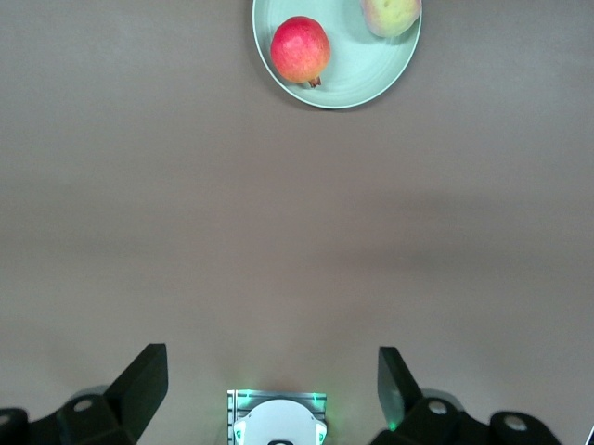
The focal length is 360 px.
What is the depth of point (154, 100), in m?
0.525
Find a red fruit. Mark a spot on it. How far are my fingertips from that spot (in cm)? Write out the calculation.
Where the fingertips would meet: at (275, 354), depth ≈ 16.4 cm
Red fruit: at (300, 48), depth ≈ 44.1 cm
Forward = object depth - fingertip depth = 44.1 - 16.4 = 27.7 cm
Right of the fingertips ≈ 1.2 cm
Down from the fingertips ≈ -27.6 cm
Straight-line distance = sqrt(forward^2 + right^2 + down^2) = sqrt(27.7^2 + 1.2^2 + (-27.6)^2) = 39.1 cm
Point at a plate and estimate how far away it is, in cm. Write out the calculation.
Position in the image: (368, 62)
Edges: (260, 54), (412, 54)
Size in the image = 412 - 260 = 152 px
Actual size ≈ 20.9 cm
Distance = focal length * actual size / size in the image = 360 * 20.9 / 152 = 49.5 cm
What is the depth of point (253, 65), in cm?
51.3
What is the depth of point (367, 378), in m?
0.685
